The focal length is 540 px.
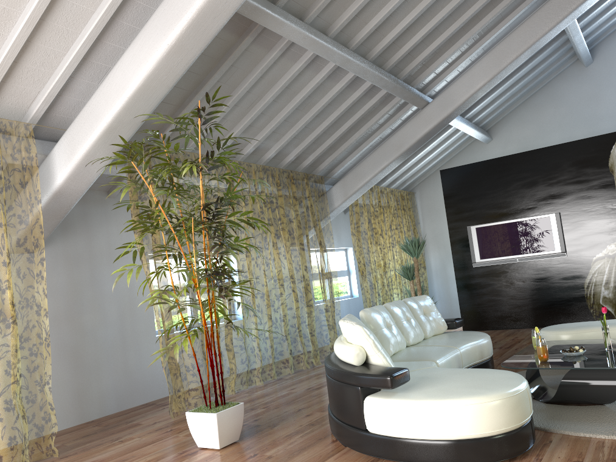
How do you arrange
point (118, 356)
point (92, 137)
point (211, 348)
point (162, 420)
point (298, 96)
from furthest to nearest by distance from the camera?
1. point (298, 96)
2. point (118, 356)
3. point (162, 420)
4. point (92, 137)
5. point (211, 348)

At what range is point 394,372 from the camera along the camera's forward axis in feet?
10.2

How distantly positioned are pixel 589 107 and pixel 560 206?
2.42 meters

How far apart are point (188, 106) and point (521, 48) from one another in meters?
4.12

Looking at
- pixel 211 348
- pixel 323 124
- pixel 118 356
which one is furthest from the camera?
pixel 323 124

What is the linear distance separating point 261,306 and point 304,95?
5.39 meters

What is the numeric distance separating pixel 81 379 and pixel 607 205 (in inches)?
273

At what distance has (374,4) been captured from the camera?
208 inches

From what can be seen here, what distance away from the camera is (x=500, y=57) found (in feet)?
21.9

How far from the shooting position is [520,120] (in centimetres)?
966

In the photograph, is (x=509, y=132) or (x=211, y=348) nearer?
(x=211, y=348)

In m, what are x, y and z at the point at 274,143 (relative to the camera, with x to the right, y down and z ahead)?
(-0.41, -1.08, 6.64)

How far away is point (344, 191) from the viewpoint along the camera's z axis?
25.8 ft

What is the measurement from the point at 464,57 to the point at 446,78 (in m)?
0.35

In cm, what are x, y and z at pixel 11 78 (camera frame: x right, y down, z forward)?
(-217, -112, 395)

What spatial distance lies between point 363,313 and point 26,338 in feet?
22.3

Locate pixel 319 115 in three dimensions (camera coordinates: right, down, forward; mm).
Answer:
(141, -1413, 6611)

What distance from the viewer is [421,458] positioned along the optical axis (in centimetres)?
292

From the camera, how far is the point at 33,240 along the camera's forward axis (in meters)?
8.51

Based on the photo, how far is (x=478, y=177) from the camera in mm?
8405

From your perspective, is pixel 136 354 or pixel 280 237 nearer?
pixel 136 354

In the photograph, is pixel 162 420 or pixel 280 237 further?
pixel 280 237

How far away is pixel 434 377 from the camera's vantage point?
11.4ft
